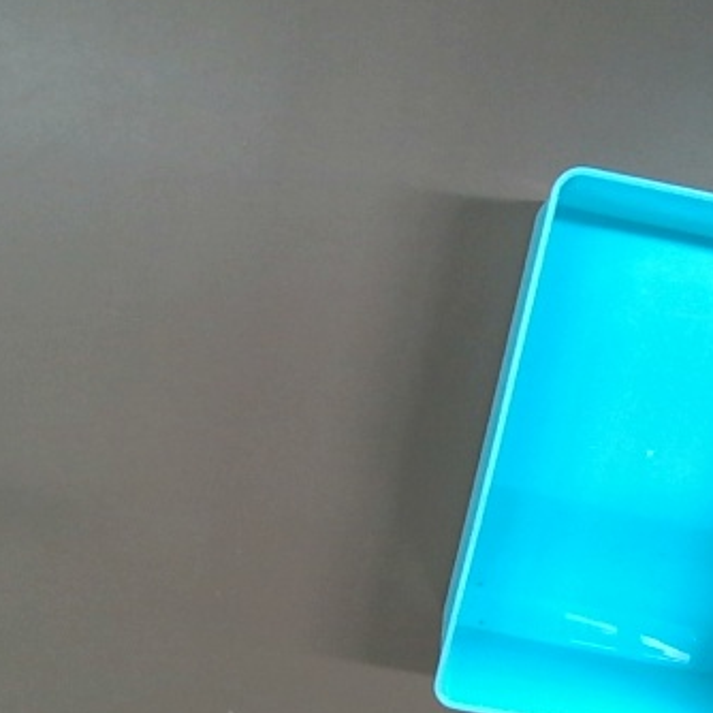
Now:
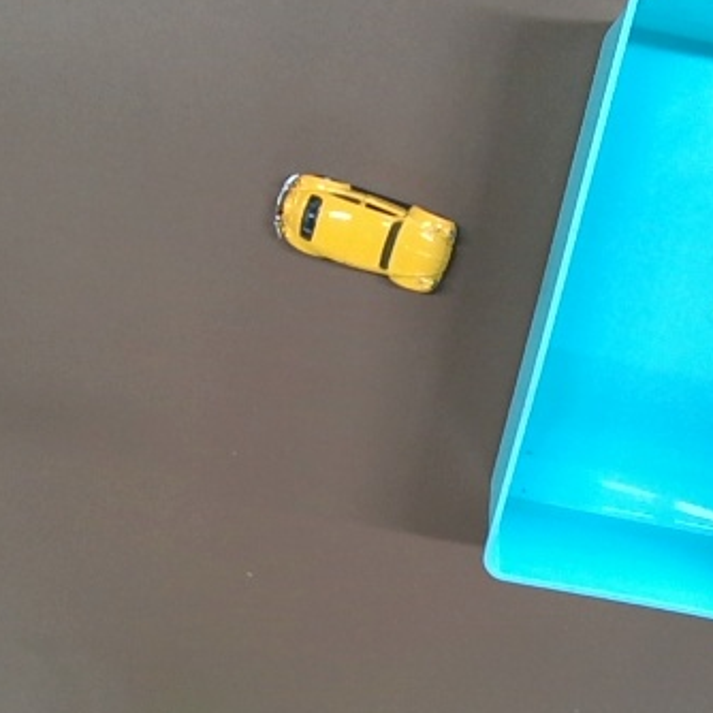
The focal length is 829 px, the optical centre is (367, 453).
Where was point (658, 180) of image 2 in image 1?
[589, 335]
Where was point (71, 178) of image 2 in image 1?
[48, 328]
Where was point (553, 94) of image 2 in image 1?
[493, 261]
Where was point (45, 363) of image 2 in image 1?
[14, 500]
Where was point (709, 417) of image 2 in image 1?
[647, 550]
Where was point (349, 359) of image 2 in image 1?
[307, 497]
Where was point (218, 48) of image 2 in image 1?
[190, 216]
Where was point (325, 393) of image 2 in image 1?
[285, 529]
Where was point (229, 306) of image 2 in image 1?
[194, 446]
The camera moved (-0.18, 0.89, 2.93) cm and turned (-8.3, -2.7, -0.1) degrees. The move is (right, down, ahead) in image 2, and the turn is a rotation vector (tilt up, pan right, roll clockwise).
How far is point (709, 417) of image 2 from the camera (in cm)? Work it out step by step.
Same point in image 1: (647, 550)
Lens distortion: small
Without the rotation = (647, 550) rotated by (8.3, 2.7, 0.1) degrees = (689, 431)
Parallax in x = 689 − 709 = -20 px
Pixels from centre = 689 − 367 = 322 px
Depth = (focal length × move right − pixels from centre × move ahead) / parallax = (829 × (-0.18) − 322 × 2.93) / (-20) = (-149.22 − 943.46) / (-20) = -1092.68 / (-20) = 54.6 cm
